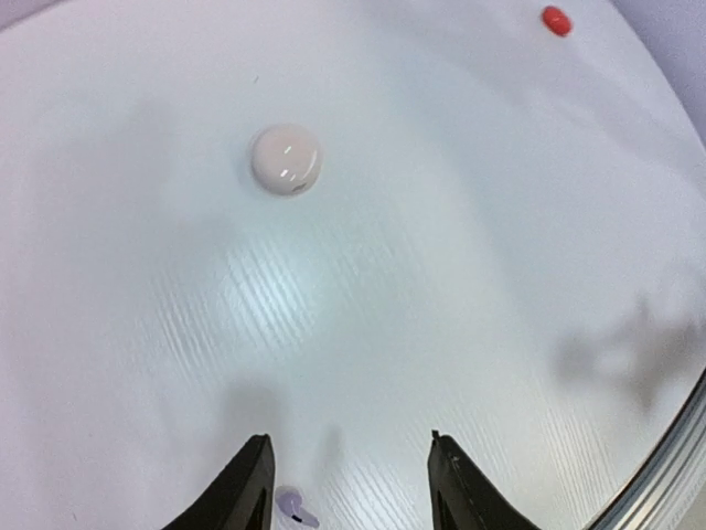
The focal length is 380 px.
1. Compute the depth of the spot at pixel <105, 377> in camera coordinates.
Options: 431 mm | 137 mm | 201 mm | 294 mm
201 mm
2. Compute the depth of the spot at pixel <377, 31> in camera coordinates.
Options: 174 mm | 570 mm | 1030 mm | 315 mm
315 mm
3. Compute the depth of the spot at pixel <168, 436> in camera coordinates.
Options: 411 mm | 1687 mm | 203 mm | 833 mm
203 mm
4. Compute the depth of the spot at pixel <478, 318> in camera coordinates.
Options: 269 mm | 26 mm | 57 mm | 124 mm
269 mm
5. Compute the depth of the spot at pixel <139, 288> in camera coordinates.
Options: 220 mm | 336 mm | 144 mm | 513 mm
220 mm
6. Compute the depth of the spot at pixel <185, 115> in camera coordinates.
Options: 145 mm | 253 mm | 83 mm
253 mm
